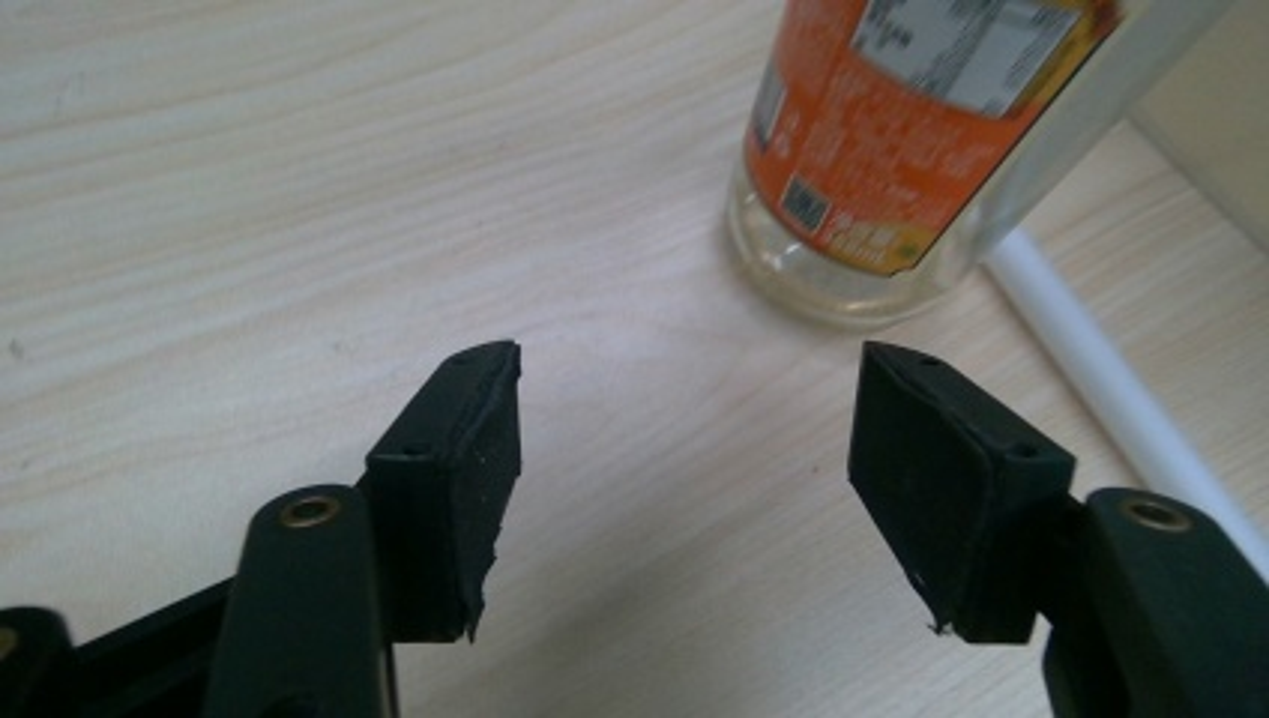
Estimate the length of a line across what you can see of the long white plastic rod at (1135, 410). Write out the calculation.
Actual span ~ 1.2 cm
Edge pixels: (1109, 431), (1151, 398)
Span in pixels = sqrt((1151 - 1109)**2 + (431 - 398)**2) = 53 px
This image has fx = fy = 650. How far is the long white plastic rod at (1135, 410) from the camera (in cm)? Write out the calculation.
Distance from the camera = focal length * actual span / span in pixels = 650 * 1.2 / 53 = 14.7 cm
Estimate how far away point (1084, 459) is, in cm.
15.3
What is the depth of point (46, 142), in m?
0.171
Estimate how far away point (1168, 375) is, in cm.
16.5
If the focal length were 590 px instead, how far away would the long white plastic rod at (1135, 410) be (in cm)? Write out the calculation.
Distance from the camera = focal length * actual span / span in pixels = 590 * 1.2 / 53 = 13.4 cm
